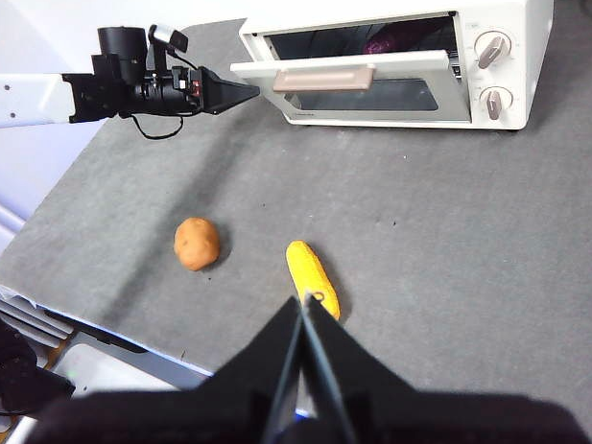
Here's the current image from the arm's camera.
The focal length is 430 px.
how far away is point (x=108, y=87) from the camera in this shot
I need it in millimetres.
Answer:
569 mm
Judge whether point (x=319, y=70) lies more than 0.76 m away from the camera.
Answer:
No
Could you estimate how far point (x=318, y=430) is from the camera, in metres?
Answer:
0.081 m
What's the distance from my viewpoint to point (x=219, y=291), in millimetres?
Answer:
617 mm
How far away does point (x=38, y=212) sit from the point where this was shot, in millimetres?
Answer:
917 mm
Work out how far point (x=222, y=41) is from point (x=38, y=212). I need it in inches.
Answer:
22.0 in
